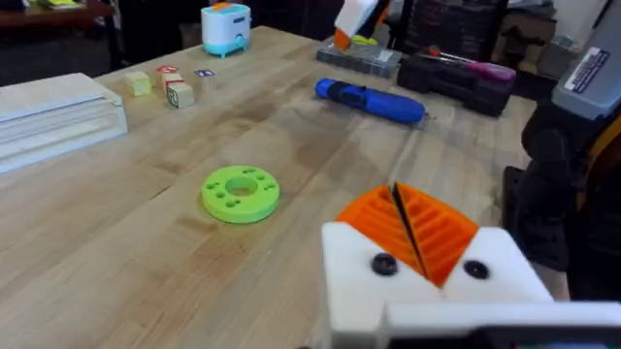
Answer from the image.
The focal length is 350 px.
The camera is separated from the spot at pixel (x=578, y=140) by 37.3 centimeters.
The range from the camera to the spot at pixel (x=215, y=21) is 74.1 centimeters.
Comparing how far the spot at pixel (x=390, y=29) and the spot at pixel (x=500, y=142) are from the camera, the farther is the spot at pixel (x=390, y=29).
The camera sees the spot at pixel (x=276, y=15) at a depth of 175.7 centimeters.
